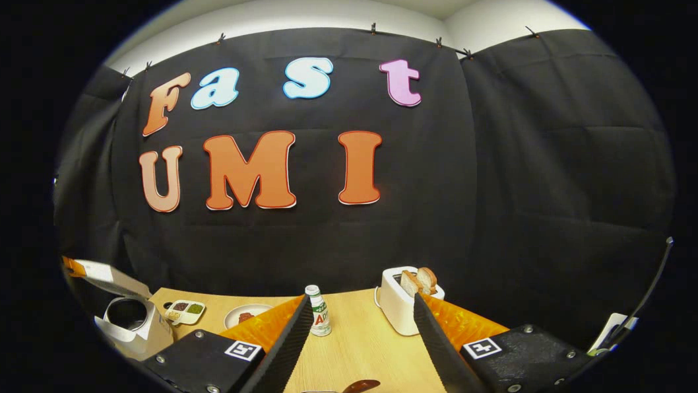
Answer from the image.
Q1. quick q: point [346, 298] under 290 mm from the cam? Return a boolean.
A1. False

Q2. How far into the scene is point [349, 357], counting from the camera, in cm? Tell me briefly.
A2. Point [349, 357] appears at a camera distance of 39.5 cm.

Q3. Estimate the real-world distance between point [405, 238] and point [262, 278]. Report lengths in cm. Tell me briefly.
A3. From point [405, 238] to point [262, 278] it is 65.4 cm.

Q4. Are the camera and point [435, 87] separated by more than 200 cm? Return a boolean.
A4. False

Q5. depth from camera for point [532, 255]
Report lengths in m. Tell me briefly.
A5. In this image, the depth of point [532, 255] is roughly 0.581 m.

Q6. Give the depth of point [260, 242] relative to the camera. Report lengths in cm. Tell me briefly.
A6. Point [260, 242] is at a depth of 77.2 cm.

